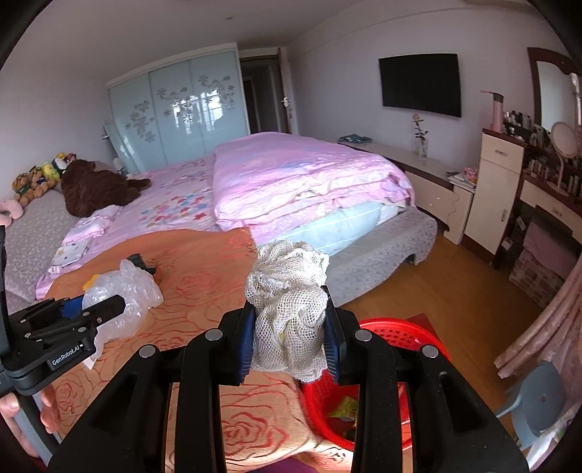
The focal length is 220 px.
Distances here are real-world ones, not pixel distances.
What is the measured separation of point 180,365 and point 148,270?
1.119ft

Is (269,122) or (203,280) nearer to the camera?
(203,280)

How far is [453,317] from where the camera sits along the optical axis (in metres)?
0.792

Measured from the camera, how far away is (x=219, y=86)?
284.0 cm

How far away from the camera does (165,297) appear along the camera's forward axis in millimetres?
326

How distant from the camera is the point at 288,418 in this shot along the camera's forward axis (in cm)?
16.9

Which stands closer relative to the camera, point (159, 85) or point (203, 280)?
point (203, 280)

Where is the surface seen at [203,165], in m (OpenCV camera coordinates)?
(-0.766, -0.667, 1.833)

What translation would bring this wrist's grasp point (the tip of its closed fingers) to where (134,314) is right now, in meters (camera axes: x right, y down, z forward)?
(-0.152, 0.037, 0.043)

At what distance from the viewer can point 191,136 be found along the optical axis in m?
3.110

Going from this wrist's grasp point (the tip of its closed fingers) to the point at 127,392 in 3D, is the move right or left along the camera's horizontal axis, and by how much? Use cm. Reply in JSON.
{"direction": "left", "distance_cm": 5.3}

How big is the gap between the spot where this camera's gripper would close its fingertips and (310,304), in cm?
3.7

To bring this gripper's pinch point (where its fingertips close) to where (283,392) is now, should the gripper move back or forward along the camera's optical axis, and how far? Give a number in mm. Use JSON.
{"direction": "forward", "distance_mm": 67}

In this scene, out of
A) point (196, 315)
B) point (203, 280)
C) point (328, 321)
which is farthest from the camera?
point (203, 280)

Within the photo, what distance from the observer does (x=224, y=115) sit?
122.77 inches

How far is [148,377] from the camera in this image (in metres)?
0.051

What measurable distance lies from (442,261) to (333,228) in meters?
0.806

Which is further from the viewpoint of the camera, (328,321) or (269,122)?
(269,122)

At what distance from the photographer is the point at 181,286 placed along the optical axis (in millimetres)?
346

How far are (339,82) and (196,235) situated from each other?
9.378 ft

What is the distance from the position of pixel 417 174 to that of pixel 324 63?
226.3cm

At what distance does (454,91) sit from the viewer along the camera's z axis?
3.391 ft

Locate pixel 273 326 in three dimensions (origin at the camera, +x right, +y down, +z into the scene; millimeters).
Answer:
(-7, 37, 92)

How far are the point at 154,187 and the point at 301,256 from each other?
1775mm

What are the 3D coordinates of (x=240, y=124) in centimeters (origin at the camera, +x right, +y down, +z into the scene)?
(-78.5, -187.6, 327.2)

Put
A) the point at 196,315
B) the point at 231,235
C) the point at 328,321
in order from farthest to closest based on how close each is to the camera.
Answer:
the point at 231,235
the point at 196,315
the point at 328,321

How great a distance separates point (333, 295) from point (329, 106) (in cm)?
287.6
